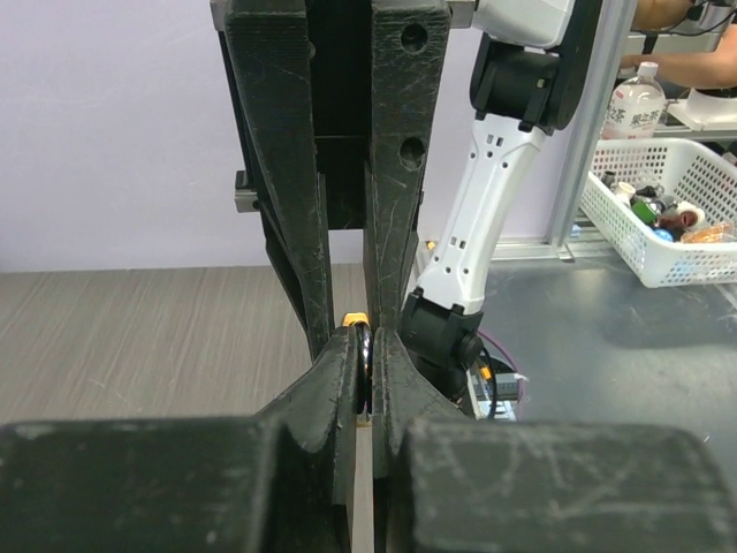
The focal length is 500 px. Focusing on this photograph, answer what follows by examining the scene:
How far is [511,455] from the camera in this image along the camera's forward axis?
0.033 m

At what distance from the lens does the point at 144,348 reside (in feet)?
2.225

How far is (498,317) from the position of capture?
2.355ft

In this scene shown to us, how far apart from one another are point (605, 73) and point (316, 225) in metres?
0.672

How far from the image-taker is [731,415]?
58.4 centimetres

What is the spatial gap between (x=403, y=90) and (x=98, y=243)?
82.1cm

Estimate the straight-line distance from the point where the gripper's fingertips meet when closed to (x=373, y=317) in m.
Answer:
0.014

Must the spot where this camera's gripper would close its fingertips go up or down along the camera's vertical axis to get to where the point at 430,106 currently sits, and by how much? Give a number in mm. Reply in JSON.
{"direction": "up", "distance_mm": 69}

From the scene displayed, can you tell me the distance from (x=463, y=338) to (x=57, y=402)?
0.499m

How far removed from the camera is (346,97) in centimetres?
15.7

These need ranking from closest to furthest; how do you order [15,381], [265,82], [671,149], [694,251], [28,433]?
[28,433] < [265,82] < [15,381] < [694,251] < [671,149]

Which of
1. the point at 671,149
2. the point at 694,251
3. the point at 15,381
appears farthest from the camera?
the point at 671,149

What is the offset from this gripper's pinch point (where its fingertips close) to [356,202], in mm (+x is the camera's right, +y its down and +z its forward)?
(-2, -47, 42)

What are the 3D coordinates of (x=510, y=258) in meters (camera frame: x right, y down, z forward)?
(0.237, -0.030, 0.827)

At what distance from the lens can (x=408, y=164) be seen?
0.502 ft

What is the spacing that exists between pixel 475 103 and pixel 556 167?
1.216 ft

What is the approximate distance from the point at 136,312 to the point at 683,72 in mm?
1108

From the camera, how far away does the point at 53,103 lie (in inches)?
27.02

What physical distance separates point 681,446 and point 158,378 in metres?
0.681

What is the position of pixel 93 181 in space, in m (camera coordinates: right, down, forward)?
(-0.420, -0.145, 0.758)

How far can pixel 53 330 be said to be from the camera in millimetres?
708

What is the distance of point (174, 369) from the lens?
0.651 meters

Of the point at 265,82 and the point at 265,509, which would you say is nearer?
the point at 265,509

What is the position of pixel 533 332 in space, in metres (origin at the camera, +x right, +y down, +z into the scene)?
(0.232, 0.078, 0.696)

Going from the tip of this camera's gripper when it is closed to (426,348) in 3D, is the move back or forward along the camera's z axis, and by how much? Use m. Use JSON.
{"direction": "forward", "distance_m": 0.378}

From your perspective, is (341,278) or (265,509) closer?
(265,509)

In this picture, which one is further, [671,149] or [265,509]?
[671,149]
